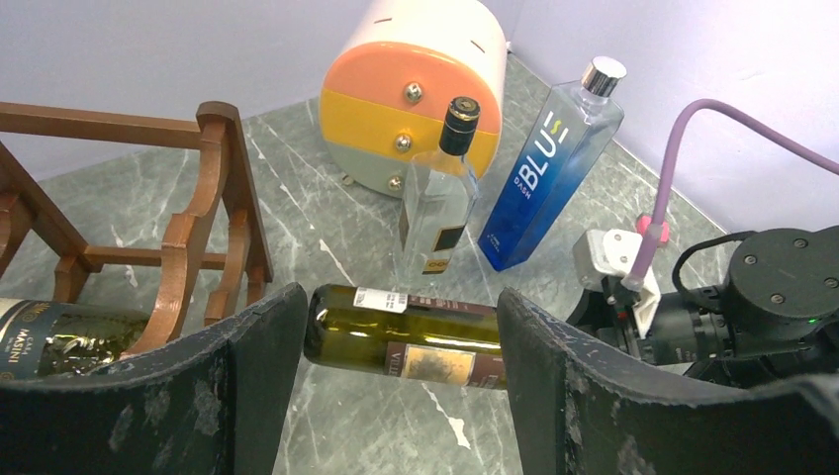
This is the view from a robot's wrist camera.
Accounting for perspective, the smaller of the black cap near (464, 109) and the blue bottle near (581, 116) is the black cap.
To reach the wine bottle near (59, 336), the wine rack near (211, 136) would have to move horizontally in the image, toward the left.
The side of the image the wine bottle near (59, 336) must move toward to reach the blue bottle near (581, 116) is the right.
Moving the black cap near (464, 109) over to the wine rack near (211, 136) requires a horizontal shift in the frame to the left.
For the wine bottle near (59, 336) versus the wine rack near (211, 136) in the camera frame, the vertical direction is down.
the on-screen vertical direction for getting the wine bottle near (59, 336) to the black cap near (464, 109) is up
